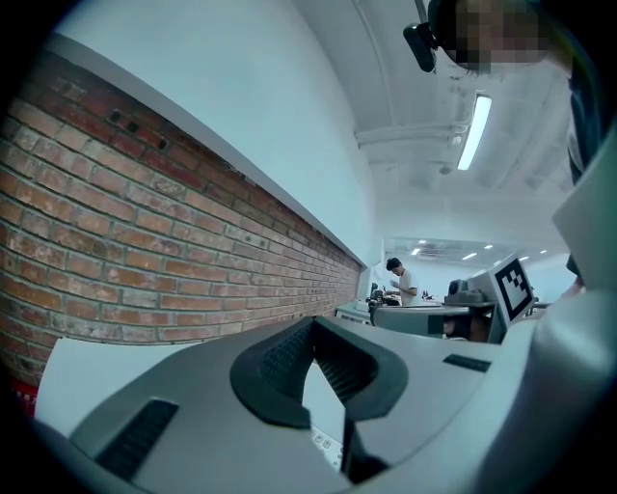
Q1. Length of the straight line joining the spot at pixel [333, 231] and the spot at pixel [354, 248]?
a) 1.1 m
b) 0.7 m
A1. b)

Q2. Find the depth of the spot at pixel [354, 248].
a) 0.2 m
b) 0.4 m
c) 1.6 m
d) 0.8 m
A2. c)

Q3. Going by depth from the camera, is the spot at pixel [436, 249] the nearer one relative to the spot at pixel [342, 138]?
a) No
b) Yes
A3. a)

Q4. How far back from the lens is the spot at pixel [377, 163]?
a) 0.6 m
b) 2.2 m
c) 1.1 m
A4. b)

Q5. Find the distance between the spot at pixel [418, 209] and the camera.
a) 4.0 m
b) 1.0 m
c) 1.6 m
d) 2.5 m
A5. d)

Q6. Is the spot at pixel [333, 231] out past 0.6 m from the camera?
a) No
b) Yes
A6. b)

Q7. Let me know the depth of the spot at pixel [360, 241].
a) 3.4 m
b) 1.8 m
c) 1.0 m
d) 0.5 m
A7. b)

